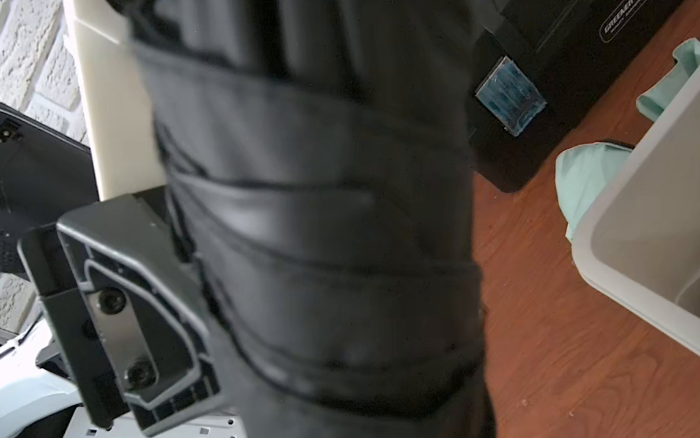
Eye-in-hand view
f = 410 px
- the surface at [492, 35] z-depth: 431 mm
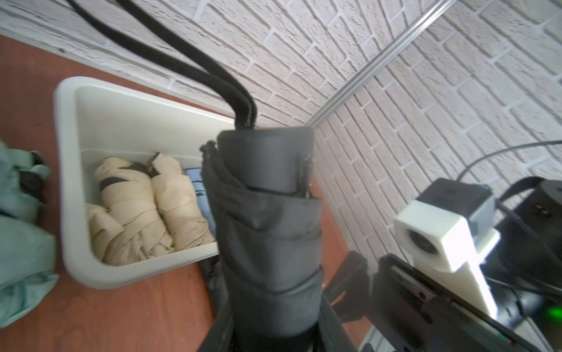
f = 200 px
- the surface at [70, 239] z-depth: 148 mm
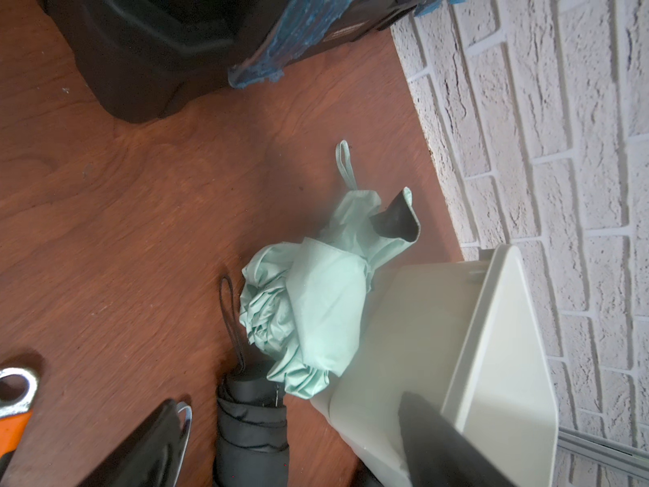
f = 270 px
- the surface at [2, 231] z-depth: 131 mm
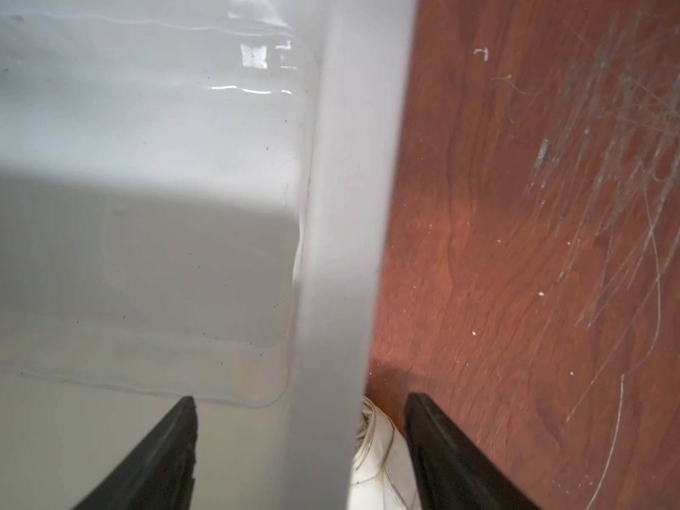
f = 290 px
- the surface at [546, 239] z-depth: 193 mm
